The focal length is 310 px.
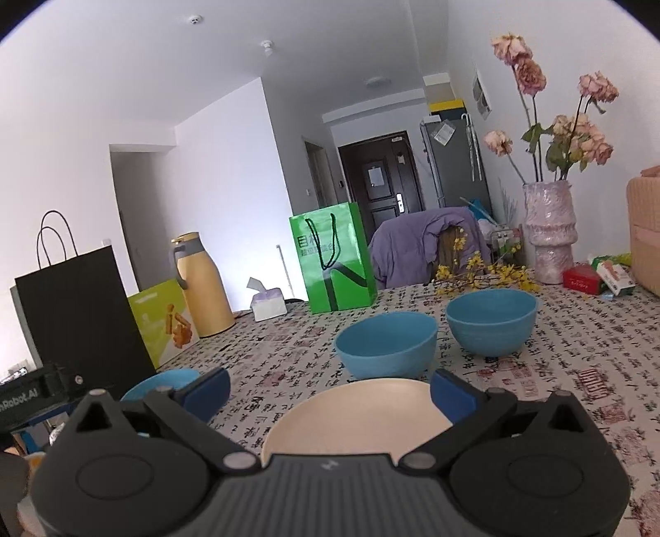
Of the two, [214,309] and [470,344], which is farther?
[214,309]

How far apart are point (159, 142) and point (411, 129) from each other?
385.9 cm

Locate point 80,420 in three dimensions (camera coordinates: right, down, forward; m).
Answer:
(-0.068, 0.033, 0.057)

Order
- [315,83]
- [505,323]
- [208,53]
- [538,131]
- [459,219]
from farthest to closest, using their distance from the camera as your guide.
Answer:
[315,83] > [208,53] > [459,219] > [538,131] > [505,323]

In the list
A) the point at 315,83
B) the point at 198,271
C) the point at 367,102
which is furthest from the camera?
the point at 367,102

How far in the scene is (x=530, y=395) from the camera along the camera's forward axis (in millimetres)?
308

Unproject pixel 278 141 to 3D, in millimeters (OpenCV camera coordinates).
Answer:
(-569, -1699, 2994)

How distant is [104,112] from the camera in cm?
212.6

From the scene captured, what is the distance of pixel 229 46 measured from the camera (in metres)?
1.937

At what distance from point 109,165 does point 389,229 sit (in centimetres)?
296.1

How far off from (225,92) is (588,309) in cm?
381.1

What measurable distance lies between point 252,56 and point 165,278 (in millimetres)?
3145

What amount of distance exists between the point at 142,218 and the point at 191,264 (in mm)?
3896

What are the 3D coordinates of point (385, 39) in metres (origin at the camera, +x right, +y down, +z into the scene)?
(0.568, -2.685, 2.299)

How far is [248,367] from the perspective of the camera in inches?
24.22

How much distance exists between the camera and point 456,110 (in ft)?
8.950

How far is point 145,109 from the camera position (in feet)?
8.191

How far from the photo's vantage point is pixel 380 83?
138.41 inches

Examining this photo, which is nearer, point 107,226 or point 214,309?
point 214,309

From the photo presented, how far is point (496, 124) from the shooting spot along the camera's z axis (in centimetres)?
183.2

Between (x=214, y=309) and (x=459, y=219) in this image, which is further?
(x=459, y=219)

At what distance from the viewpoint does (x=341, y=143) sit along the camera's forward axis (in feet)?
15.954

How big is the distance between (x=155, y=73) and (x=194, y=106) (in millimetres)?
1000
